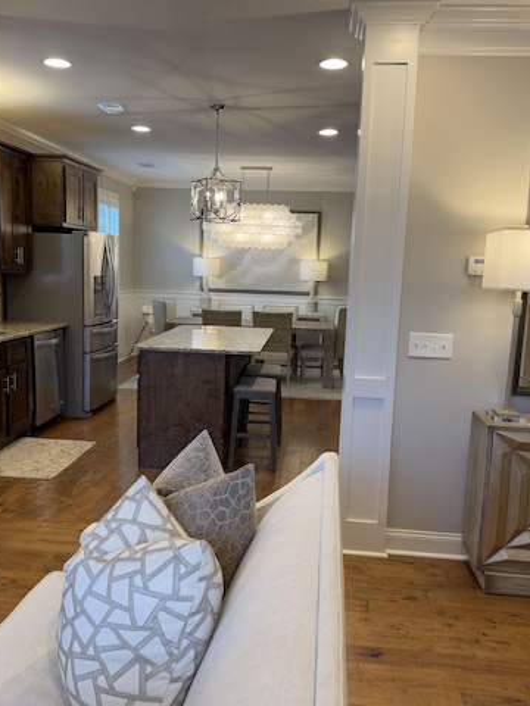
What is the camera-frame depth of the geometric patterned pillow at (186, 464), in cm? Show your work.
Edges: (153, 483), (219, 457)
True size across the line of sight ≈ 20.8 cm
Apparent size = sqrt((219 - 153)^2 + (483 - 457)^2) = 71 px
Focal length ≈ 630 px
Distance from the camera = focal length * true size / apparent size = 630 * 20.8 / 71 = 184.6 cm
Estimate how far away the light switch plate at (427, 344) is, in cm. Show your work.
Edges: (407, 344), (453, 346)
True size across the line of sight ≈ 22.4 cm
Apparent size = sqrt((453 - 407)^2 + (346 - 344)^2) = 46 px
Distance from the camera = focal length * true size / apparent size = 630 * 22.4 / 46 = 306.8 cm
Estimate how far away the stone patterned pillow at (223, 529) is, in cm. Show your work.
Edges: (166, 495), (228, 587)
True size across the line of sight ≈ 27.4 cm
Apparent size = sqrt((228 - 166)^2 + (587 - 495)^2) = 111 px
Distance from the camera = focal length * true size / apparent size = 630 * 27.4 / 111 = 155.5 cm
